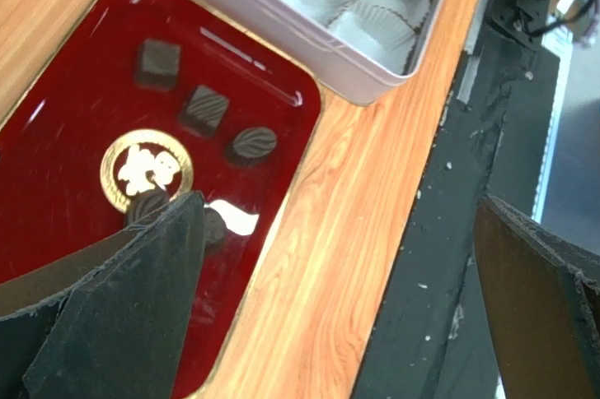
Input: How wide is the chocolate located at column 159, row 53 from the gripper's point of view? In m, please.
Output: I'd put it at 0.025 m.
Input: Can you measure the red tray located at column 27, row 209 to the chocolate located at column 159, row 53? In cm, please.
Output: Straight line: 12.1 cm.
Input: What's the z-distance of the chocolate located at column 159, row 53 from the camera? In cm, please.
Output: It's about 34.5 cm away.
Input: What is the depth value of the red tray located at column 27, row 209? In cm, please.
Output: Approximately 29.8 cm.
